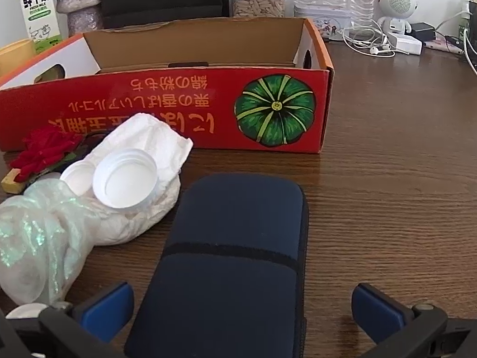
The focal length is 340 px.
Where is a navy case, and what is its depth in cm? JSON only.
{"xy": [221, 309], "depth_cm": 11.9}
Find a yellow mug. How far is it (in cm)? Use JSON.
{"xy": [13, 55], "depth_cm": 41.0}
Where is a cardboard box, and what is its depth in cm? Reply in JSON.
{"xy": [229, 82], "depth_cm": 22.7}
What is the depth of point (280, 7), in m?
0.551
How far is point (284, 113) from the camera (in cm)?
24.1
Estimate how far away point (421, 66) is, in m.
0.478
